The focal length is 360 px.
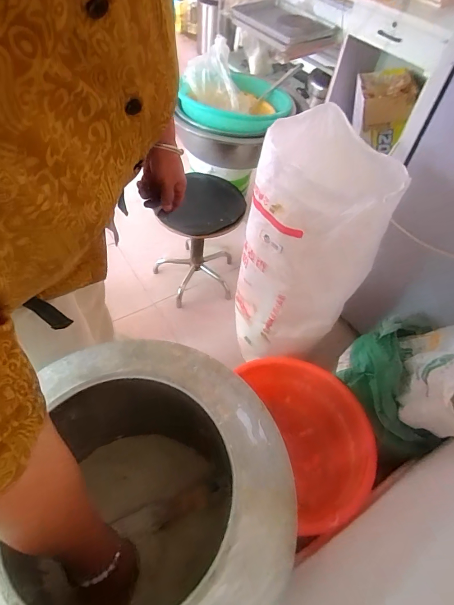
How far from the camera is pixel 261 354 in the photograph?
46.18 inches

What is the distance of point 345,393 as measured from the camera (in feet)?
3.34

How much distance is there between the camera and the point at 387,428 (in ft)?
3.21

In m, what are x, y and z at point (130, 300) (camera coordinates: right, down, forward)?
(-0.390, -0.011, 1.446)

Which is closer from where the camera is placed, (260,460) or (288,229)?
(260,460)

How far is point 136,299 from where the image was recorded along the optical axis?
145.3 cm

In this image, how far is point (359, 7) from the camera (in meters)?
1.67

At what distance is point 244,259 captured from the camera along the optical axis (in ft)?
3.38

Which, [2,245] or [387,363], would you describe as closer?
[2,245]

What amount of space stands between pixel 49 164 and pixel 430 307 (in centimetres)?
111.6

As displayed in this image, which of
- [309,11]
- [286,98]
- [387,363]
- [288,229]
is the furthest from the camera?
[309,11]

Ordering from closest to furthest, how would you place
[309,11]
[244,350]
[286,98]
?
[244,350] < [286,98] < [309,11]

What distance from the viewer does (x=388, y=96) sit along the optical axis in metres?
1.84

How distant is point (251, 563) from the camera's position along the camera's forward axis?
0.34m

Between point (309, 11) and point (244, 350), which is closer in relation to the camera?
point (244, 350)

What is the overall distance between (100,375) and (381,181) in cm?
70.8

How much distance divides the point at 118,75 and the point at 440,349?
2.966 feet

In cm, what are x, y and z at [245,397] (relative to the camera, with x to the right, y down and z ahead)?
(2.1, 11.5, 44.5)

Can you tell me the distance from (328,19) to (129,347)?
2551 mm

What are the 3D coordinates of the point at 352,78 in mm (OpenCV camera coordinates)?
(714, -1284, 2072)

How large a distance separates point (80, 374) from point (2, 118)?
0.33 metres

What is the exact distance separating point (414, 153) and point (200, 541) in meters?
0.96

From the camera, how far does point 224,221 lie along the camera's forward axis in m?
1.18
